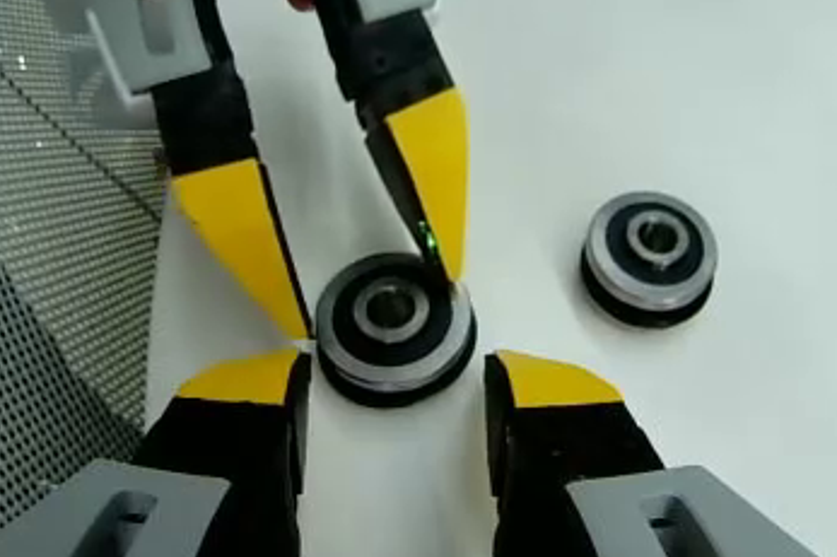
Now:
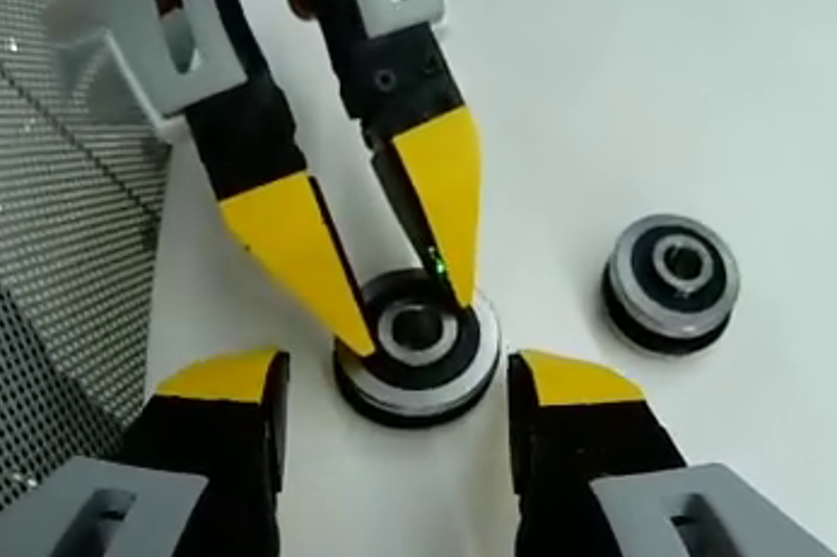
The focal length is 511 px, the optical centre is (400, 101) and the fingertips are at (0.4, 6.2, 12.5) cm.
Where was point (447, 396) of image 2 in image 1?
[423, 371]
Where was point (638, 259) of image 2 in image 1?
[612, 235]
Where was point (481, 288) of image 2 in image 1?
[462, 267]
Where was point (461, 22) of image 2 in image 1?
[452, 9]
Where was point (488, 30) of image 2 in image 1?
[482, 18]
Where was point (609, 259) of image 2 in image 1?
[585, 235]
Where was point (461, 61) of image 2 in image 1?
[453, 48]
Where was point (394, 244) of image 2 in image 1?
[384, 222]
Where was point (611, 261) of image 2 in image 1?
[587, 237]
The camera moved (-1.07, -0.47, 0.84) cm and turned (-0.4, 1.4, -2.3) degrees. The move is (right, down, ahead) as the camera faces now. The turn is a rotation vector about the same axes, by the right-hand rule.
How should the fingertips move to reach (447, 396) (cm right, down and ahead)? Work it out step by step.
Same point in image 1: (423, 371)
Lens distortion: too large to triangulate
Estimated depth ≈ 10.5 cm
Right of the camera ≈ 1.1 cm
Down from the camera ≈ 6.9 cm
From the fingertips = (right, down, depth) − fingertips = (1.1, 6.9, 10.5) − (0.4, 6.2, 12.5) = (0.7, 0.7, -2.0) cm
Would closing now pinch that exact spot? yes
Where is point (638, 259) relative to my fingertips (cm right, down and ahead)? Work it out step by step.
Same point in image 1: (612, 235)
Lens distortion: too large to triangulate
Estimated depth ≈ 13.2 cm
Right of the camera ≈ 6.9 cm
Down from the camera ≈ 4.6 cm
From the fingertips = (right, down, depth) − fingertips = (6.9, 4.6, 13.2) − (0.4, 6.2, 12.5) = (6.5, -1.6, 0.7) cm
Would closing now pinch that exact spot? no
